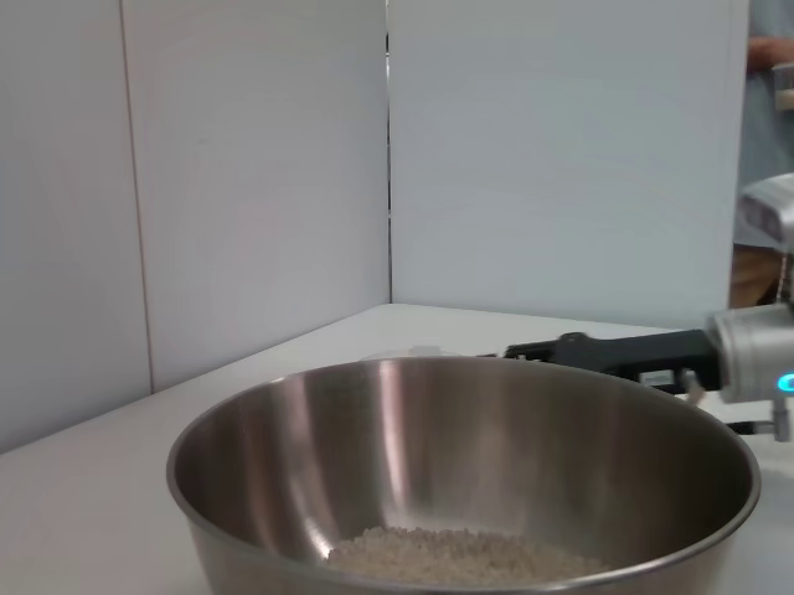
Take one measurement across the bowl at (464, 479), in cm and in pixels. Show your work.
True size ≈ 20.9 cm
Edges: (166, 476), (759, 476)
Size in the image = 759 − 166 = 593 px
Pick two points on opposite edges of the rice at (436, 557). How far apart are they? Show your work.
True size ≈ 13.3 cm
Edges: (329, 553), (607, 564)
Size in the image = √((607 − 329)² + (564 − 553)²) = 278 px
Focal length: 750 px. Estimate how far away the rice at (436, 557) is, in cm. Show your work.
Depth = focal length × true size ÷ size in the image = 750 × 13.3 ÷ 278 = 35.9 cm
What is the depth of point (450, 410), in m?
0.41
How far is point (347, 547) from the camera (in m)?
0.38
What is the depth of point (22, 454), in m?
0.52
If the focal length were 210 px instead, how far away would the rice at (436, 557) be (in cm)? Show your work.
Depth = focal length × true size ÷ size in the image = 210 × 13.3 ÷ 278 = 10.0 cm
